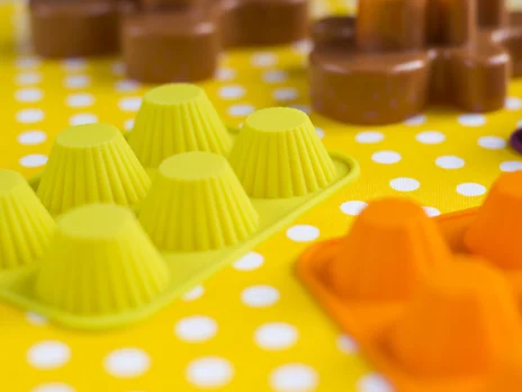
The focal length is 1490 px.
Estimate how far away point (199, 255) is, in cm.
53.8
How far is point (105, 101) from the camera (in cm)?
68.5
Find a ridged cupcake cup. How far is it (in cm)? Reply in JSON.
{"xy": [457, 322], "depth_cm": 47.1}
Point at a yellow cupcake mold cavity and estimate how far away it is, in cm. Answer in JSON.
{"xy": [100, 264], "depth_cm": 50.1}
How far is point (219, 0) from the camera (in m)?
0.735
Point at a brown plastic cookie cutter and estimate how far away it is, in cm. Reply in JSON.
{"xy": [424, 44], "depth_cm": 66.9}
